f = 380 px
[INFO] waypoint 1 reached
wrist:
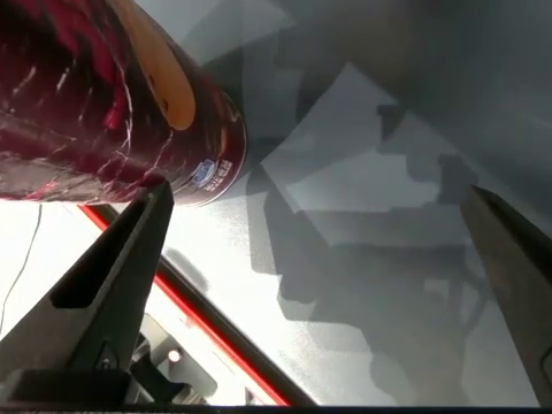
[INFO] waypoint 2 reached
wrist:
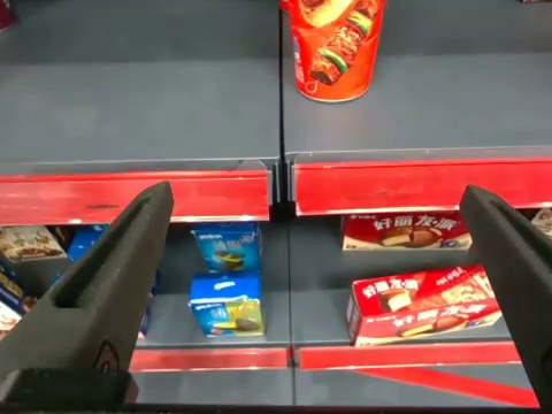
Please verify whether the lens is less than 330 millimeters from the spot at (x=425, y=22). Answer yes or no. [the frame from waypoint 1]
Yes

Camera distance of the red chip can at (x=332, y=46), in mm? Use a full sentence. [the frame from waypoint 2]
The camera sees the red chip can at (x=332, y=46) at a depth of 310 millimeters.

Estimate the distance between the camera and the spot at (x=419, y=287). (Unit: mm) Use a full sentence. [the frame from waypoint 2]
The camera is separated from the spot at (x=419, y=287) by 498 millimeters.

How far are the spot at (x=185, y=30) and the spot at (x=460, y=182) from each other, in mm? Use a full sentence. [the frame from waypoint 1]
Measured point to point, the spot at (x=185, y=30) and the spot at (x=460, y=182) are 174 millimeters apart.

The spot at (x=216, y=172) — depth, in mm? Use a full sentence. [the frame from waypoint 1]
The z-distance from the camera to the spot at (x=216, y=172) is 160 millimeters.

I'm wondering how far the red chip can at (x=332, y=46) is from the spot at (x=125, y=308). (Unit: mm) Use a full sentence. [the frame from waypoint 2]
distance from the spot at (x=125, y=308) to the red chip can at (x=332, y=46) is roughly 281 millimeters

